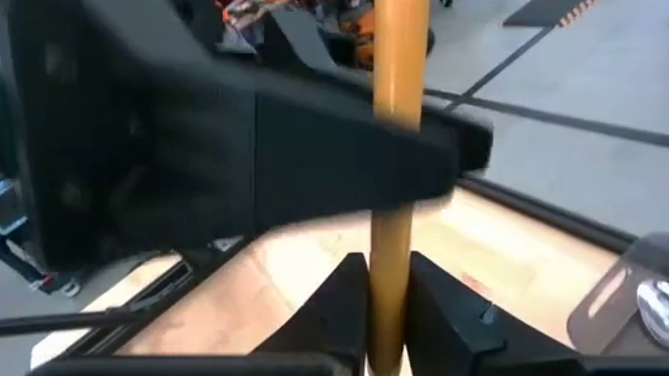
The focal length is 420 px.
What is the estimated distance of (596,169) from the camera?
1660mm

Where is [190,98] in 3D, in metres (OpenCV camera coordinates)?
(-0.027, -0.017, 0.081)

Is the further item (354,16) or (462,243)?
(354,16)

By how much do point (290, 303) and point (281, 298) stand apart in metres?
0.02

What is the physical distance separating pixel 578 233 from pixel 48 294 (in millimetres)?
3053

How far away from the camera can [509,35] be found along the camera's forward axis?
282.1 centimetres

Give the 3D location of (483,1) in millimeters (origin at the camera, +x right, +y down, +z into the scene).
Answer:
(1210, -1508, 3430)

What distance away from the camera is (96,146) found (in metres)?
0.09

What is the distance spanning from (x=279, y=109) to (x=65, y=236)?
0.168ft

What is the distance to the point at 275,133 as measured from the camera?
0.08 metres

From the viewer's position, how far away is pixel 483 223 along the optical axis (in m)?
0.57

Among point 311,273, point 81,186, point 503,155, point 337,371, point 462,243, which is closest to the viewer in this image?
point 337,371

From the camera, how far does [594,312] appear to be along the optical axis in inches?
14.30

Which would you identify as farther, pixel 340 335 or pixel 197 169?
pixel 197 169

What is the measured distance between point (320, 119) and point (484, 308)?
0.04 m

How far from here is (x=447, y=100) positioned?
8.362 ft

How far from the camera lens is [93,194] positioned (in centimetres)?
8.7

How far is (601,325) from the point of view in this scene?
375 mm

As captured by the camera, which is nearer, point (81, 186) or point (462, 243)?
point (81, 186)

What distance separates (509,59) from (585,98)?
2.235 feet

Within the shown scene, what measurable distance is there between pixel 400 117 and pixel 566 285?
460 millimetres

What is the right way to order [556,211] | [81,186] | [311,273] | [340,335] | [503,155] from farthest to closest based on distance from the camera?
[503,155] → [311,273] → [556,211] → [81,186] → [340,335]

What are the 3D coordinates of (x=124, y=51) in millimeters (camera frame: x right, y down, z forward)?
(-39, -25, 79)
